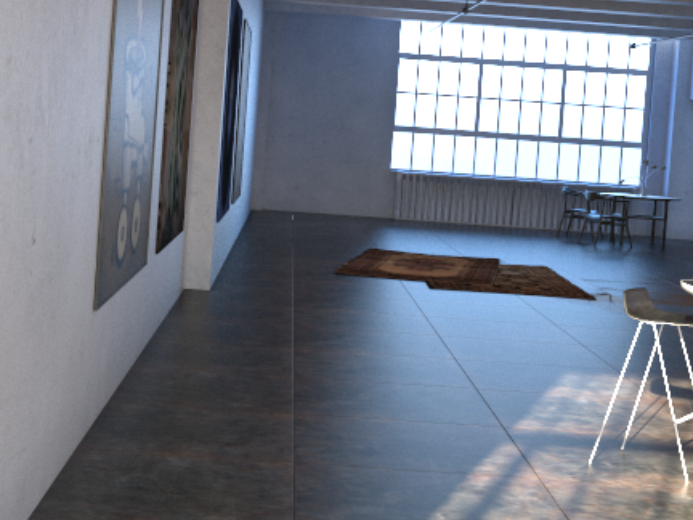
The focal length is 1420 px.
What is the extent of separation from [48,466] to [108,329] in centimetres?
167

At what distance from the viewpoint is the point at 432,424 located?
294 inches

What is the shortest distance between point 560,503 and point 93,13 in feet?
9.30

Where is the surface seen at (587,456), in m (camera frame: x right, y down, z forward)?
(1.17, 0.95, 6.98)

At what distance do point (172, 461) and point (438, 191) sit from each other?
19520 millimetres

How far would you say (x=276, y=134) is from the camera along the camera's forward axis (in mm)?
25509

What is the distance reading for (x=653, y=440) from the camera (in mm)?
7486

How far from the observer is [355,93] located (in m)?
25.5

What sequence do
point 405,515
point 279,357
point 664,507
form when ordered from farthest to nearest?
point 279,357 → point 664,507 → point 405,515

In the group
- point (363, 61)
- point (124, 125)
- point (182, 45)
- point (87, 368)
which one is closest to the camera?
point (87, 368)

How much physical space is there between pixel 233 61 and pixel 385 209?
12.0m

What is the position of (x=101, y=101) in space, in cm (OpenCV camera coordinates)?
(-110, -71, 633)

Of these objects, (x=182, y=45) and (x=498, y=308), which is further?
(x=498, y=308)

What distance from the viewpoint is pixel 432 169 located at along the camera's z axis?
25791mm

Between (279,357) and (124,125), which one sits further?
(279,357)

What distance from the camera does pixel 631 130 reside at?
25866mm

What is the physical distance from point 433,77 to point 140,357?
1745 centimetres

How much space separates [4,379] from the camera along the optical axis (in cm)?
455

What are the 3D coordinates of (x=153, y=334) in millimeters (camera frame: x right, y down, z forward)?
(-1337, 513, 9841)

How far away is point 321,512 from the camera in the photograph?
560cm

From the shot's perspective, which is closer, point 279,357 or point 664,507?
point 664,507

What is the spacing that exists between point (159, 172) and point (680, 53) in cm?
1769

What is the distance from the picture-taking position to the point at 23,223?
466 centimetres
